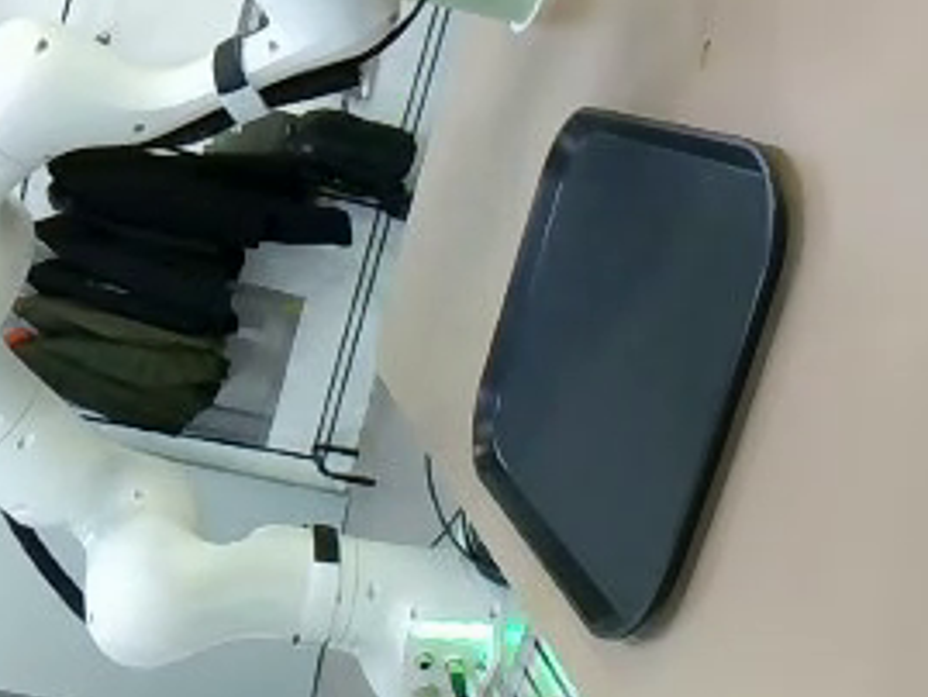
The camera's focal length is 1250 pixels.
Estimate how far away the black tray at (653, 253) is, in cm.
70.4
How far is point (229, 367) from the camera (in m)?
4.537
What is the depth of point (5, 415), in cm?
101.5
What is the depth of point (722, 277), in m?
0.604
